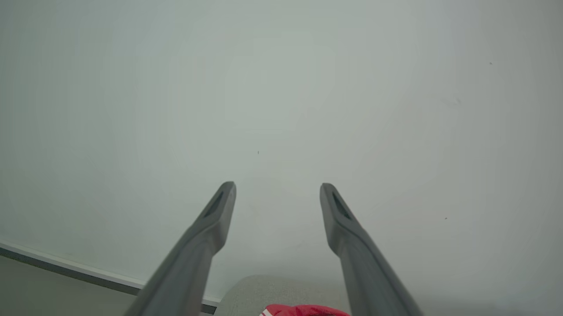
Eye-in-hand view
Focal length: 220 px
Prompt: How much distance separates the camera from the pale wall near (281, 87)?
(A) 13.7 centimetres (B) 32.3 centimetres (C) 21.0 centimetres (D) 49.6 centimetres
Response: D

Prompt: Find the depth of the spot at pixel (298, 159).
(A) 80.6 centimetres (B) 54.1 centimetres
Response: B

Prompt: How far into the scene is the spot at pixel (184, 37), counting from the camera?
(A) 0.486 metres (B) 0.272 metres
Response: A

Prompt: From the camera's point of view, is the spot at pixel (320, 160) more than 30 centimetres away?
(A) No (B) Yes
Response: B

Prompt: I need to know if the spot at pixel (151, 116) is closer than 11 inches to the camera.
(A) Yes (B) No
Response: B

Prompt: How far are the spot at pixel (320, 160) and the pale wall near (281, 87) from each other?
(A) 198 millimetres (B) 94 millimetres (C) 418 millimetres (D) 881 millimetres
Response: A

